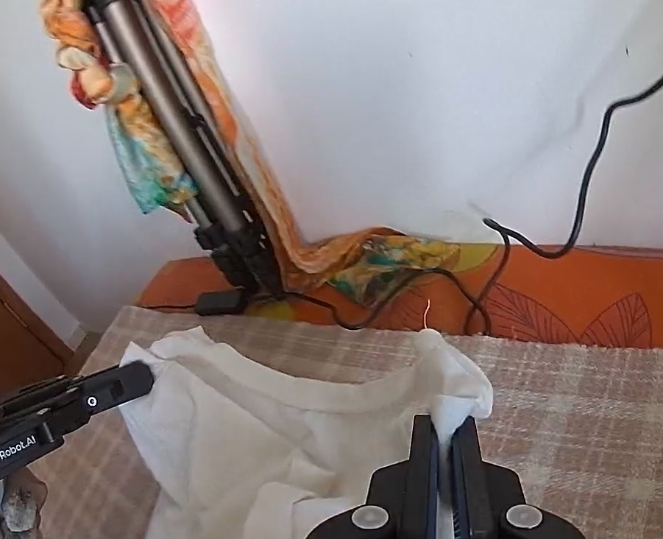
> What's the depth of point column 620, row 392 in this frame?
about 17.3 centimeters
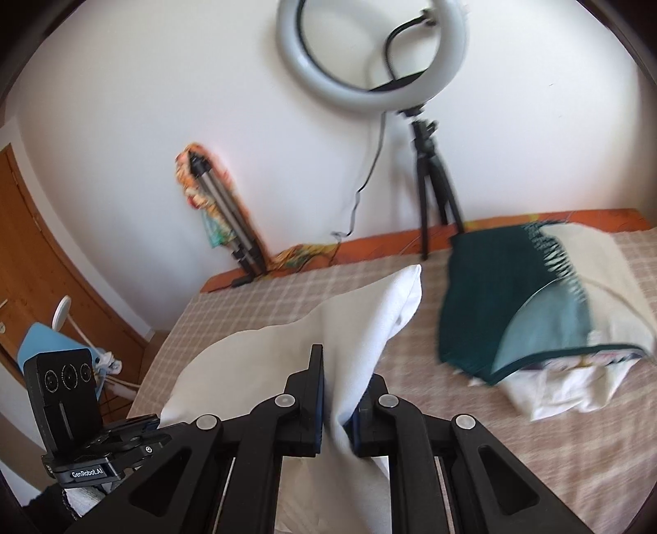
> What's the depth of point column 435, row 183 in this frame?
about 30.7 centimeters
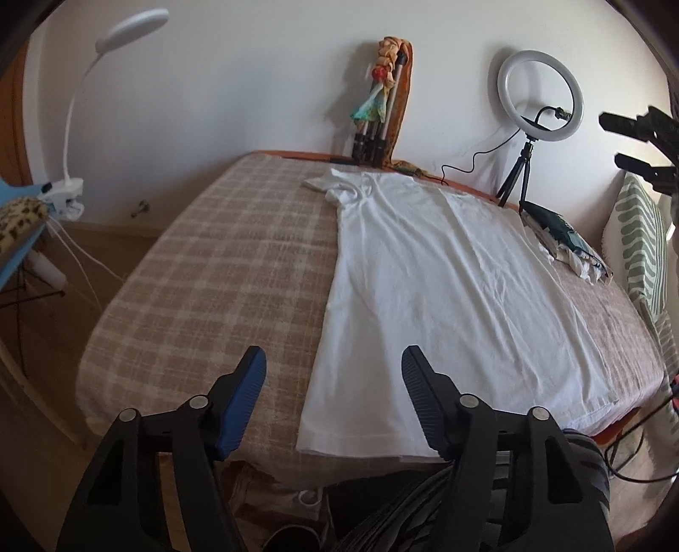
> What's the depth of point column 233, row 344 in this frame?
about 20.2 centimeters
